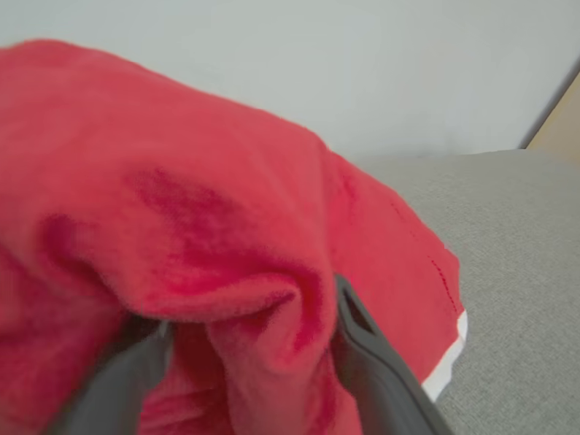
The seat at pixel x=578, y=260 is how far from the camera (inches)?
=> Roughly 11.5in.
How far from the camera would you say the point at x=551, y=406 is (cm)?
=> It's 15.9cm away.
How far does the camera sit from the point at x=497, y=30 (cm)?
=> It's 61.1cm away.
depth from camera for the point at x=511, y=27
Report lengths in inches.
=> Looks like 24.9in.
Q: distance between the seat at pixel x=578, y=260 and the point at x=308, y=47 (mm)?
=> Looks like 338mm.
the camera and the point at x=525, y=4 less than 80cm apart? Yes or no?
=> Yes.
